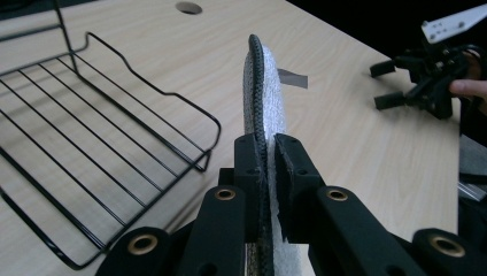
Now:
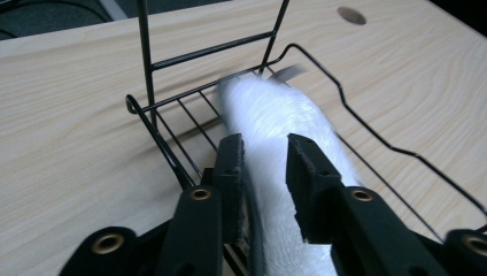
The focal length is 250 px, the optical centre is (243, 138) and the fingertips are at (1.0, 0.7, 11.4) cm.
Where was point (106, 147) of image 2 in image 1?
out of view
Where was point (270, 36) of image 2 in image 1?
[59, 27]
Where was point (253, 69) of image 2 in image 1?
[57, 57]
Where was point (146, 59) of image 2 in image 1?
out of view
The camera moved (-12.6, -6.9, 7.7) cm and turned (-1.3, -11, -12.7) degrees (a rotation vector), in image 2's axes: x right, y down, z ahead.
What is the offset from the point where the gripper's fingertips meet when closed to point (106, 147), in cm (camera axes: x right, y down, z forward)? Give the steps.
Same point in image 1: out of view, so can't triangulate
Depth by eye ≈ 17.7 cm
Right of the camera = (x - centre x) * depth / focal length = (106 - 243) * 17.7 / 250 = -9.7 cm
Down from the camera = (y - centre y) * depth / focal length = (147 - 138) * 17.7 / 250 = 0.6 cm
From the fingertips = (right, down, depth) - fingertips = (-9.7, 0.6, 17.7) - (1.0, 0.7, 11.4) = (-10.7, -0.1, 6.3) cm
Between the fingers? no
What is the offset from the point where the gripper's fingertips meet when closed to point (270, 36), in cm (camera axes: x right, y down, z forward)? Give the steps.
Same point in image 1: (59, 27)
Lens distortion: small
Corrected for the turn = (59, 27) rotated by (1.3, 11, 12.7) degrees = (148, 2)
Parallax in x = 148 - 270 = -122 px
Pixels from centre = 148 - 243 = -95 px
Depth = (focal length * move right - pixels from centre * move ahead) / parallax = (250 * (-12.6) - (-95) * 7.7) / (-122) = (-3150 - (-731.5)) / (-122) = -2418.5 / (-122) = 19.8 cm
Right of the camera = (x - centre x) * depth / focal length = (270 - 243) * 19.8 / 250 = 2.1 cm
Down from the camera = (y - centre y) * depth / focal length = (36 - 138) * 19.8 / 250 = -8.1 cm
From the fingertips = (right, down, depth) - fingertips = (2.1, -8.1, 19.8) - (1.0, 0.7, 11.4) = (1.1, -8.8, 8.4) cm
Between the fingers? no
